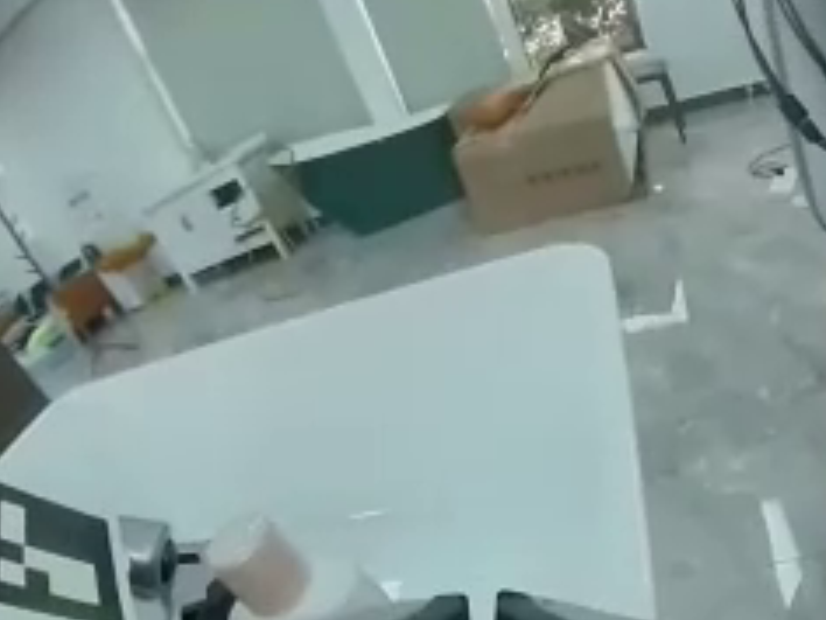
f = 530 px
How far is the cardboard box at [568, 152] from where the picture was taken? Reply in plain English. Somewhere near 2.18m.
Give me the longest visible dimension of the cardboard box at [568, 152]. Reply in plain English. Roughly 0.80m.
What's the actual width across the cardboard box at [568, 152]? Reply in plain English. Probably around 0.52m.
